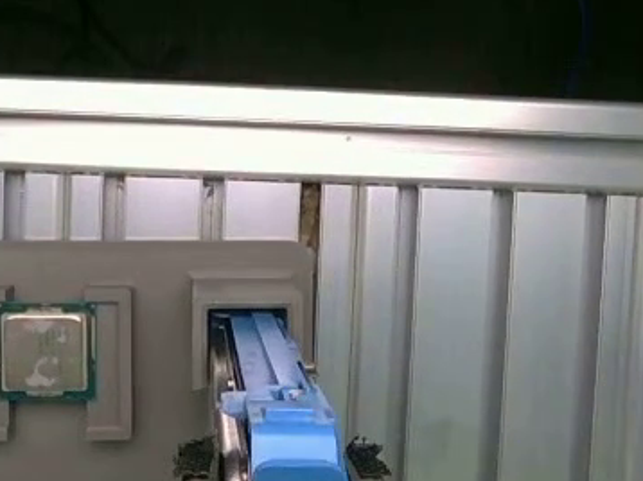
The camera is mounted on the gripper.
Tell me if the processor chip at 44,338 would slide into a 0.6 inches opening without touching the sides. No.
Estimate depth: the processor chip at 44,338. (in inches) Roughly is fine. 11
